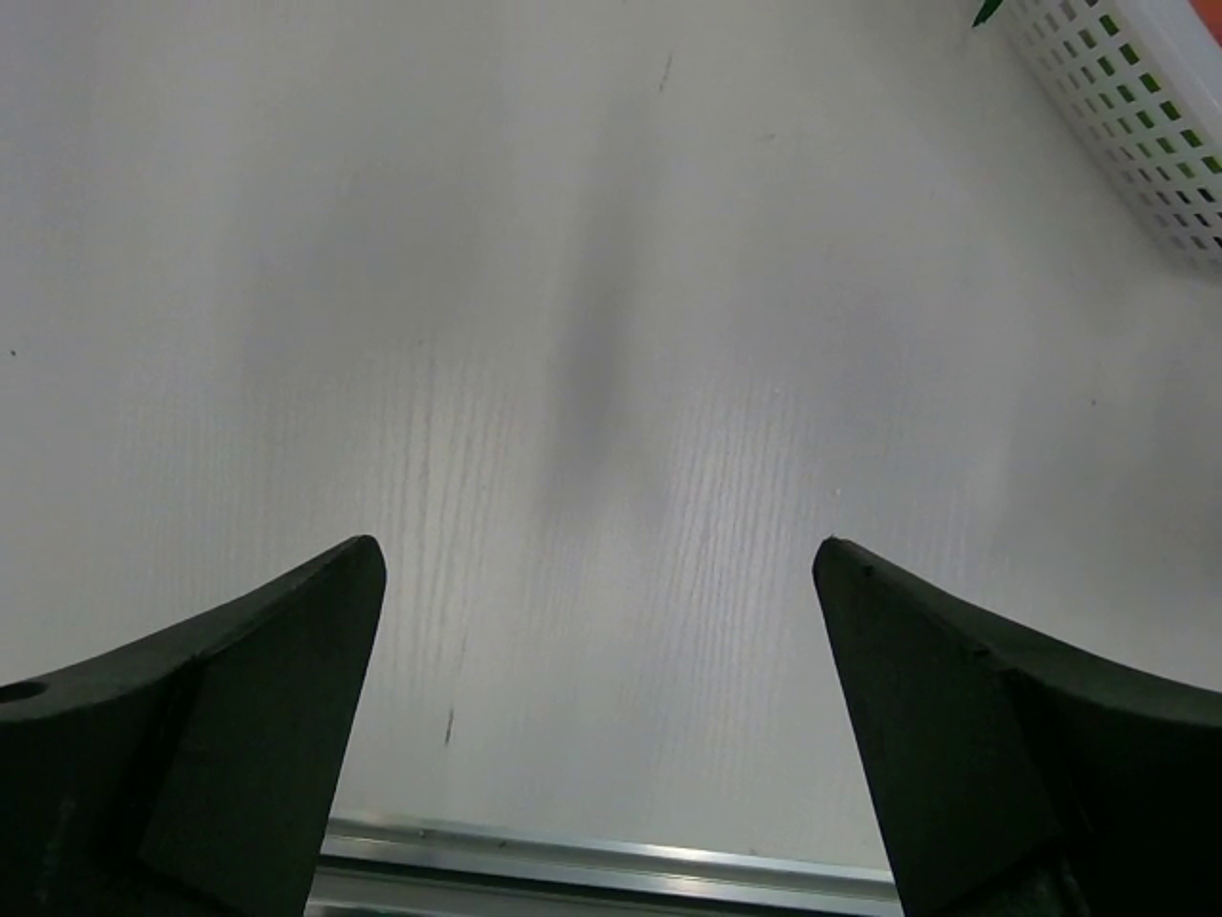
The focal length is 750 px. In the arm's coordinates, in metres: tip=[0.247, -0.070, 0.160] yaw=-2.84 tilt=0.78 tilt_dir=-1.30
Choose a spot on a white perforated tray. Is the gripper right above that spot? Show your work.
White perforated tray: pixel (1131, 67)
Going straight down, the gripper lands at: (594, 480)
Error right in the picture ≈ 0.163 m
Error up in the picture ≈ 0.136 m
Picture right, in the arm's axes = (cos(yaw), sin(yaw)) = (cos(-2.84), sin(-2.84)) = (-0.955, -0.297)
Picture up, in the arm's axes = (-sin(yaw), cos(yaw)) = (0.297, -0.955)
Move = error right × picture right + error up × picture up = 0.163 × (-0.955, -0.297) + 0.136 × (0.297, -0.955) = (-0.115, -0.178) m
Target = tip + move = (0.247, -0.070) + (-0.115, -0.178) = (0.132, -0.248) m
Length of the move = √((-0.115)² + (-0.178)²) = 0.212 m
Lined up (within 0.02 m)? 0.212 ≥ 0.02, so no
